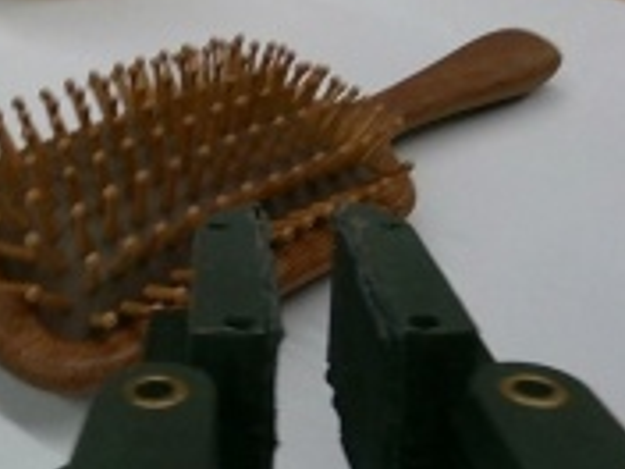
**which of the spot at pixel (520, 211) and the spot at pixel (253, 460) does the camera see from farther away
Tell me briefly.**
The spot at pixel (520, 211) is farther.

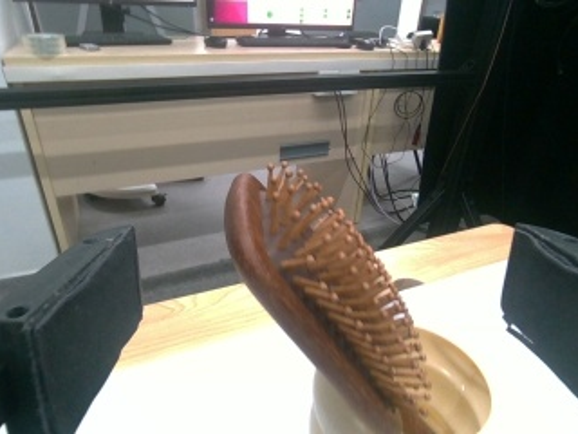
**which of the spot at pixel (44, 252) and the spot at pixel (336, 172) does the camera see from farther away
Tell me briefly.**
The spot at pixel (336, 172) is farther.

